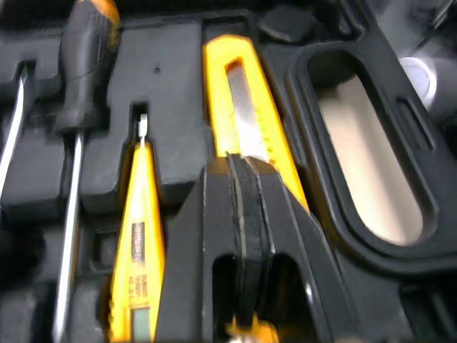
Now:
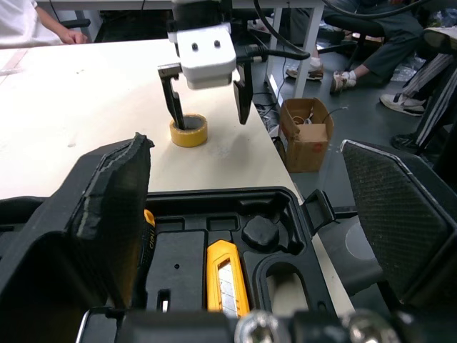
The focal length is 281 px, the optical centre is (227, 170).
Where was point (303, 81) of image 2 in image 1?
out of view
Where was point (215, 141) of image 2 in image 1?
out of view
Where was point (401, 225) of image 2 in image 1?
on the gripper
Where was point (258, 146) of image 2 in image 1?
out of view
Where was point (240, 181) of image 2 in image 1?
out of view
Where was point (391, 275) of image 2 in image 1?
on the gripper
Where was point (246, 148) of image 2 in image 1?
out of view
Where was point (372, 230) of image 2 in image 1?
on the gripper
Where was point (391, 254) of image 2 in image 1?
on the gripper
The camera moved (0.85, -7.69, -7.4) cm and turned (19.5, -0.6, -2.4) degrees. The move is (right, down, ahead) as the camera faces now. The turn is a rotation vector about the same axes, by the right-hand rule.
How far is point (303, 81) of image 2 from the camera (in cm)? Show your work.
Match in image 1: out of view, so can't triangulate
Depth by eye: about 144.9 cm
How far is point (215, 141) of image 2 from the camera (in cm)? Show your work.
Match in image 1: out of view, so can't triangulate
Depth by eye: about 38.5 cm
